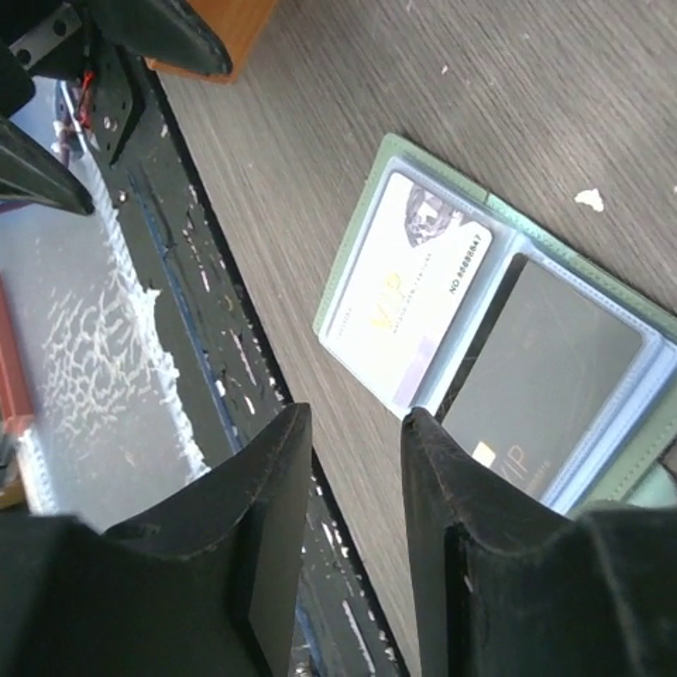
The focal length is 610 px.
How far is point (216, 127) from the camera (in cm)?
36.5
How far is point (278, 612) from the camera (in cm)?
9.2
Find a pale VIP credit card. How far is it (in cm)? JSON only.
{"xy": [423, 247], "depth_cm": 24.1}
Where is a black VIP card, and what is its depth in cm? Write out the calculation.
Pixel: (553, 351)
Opposite edges: (473, 339), (595, 418)
Size in pixels = sqrt((595 - 473)**2 + (418 - 339)**2) = 145 px
Physical size ~ 5.2 cm
Distance = focal length * physical size / size in pixels = 610 * 5.2 / 145 = 21.9 cm
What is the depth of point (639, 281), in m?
0.19
